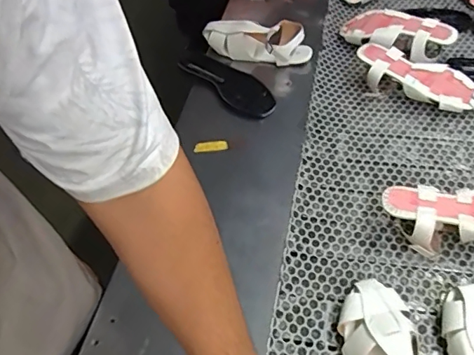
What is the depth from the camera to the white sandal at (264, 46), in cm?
102.8
